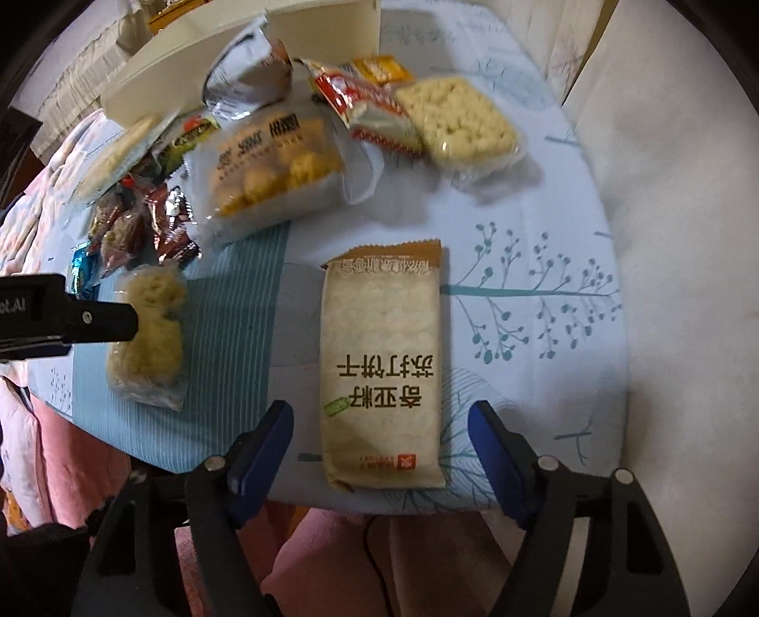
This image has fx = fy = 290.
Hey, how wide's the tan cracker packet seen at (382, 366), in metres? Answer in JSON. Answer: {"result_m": 0.061}
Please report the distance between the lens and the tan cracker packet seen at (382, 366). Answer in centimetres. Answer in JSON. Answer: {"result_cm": 14.1}
